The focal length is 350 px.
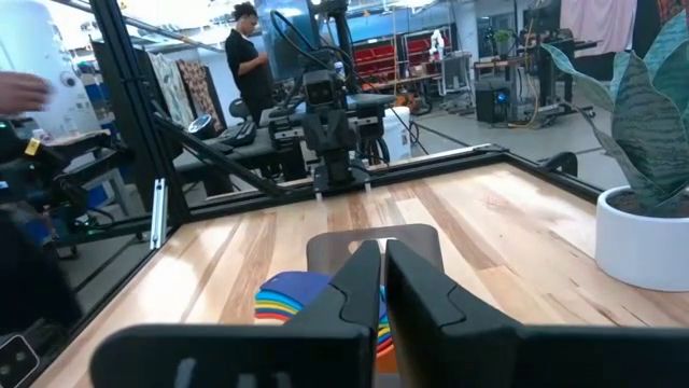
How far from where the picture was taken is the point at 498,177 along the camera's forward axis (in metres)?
0.695

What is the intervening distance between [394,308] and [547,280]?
0.357 meters

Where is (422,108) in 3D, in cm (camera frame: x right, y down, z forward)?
(103.3, -127.3, 498.8)

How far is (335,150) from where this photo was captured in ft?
2.436

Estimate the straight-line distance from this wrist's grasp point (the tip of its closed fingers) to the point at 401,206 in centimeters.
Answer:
53.8

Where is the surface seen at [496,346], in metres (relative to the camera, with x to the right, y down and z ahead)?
(0.017, 0.017, 0.040)

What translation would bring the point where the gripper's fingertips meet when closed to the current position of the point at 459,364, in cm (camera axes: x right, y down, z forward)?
(0.5, 0.5, -5.9)

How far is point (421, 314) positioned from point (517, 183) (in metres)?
0.654

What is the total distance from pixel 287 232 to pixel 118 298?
270 mm

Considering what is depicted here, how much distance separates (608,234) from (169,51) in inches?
223.38

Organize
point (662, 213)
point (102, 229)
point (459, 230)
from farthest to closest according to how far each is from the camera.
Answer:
point (102, 229)
point (459, 230)
point (662, 213)

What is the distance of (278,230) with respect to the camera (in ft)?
2.092

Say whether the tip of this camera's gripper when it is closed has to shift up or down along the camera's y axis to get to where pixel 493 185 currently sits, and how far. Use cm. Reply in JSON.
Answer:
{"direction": "up", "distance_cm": 4.0}

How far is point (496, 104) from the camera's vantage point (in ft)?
15.167

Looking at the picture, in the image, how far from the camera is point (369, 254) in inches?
3.65

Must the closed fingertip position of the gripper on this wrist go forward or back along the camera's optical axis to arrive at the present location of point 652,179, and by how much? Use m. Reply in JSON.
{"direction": "forward", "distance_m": 0.209}

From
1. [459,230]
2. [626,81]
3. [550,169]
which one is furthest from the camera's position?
[550,169]

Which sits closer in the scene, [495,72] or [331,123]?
[331,123]

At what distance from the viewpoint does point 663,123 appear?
10.95 inches

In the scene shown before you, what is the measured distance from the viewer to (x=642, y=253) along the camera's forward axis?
0.328 metres

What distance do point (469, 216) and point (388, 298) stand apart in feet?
1.632

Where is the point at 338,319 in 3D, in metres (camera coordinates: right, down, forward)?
(-0.002, 0.021, 0.060)

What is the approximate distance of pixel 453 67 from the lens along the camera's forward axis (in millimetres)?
4765

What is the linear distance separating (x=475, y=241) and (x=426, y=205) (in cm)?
15.7

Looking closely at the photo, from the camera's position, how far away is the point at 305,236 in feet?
1.943

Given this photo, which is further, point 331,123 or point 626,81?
point 331,123

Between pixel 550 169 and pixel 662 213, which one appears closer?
pixel 662 213
